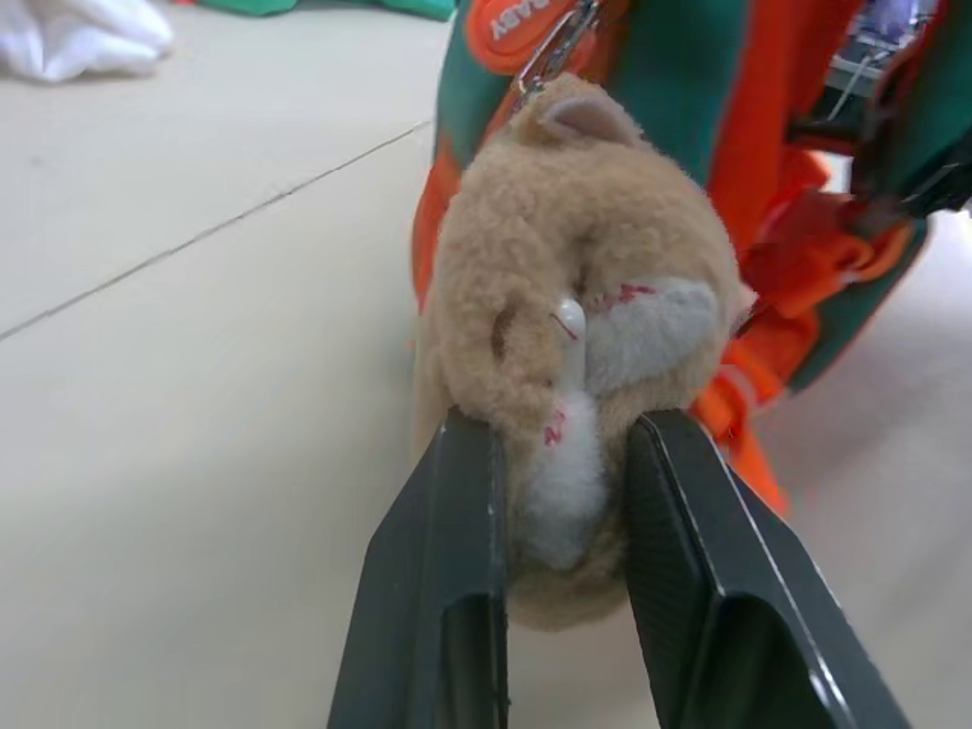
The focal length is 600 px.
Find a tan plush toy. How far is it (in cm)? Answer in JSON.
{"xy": [585, 302], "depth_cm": 8.3}
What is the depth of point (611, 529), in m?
0.081
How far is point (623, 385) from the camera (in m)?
0.082
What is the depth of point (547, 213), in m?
0.081
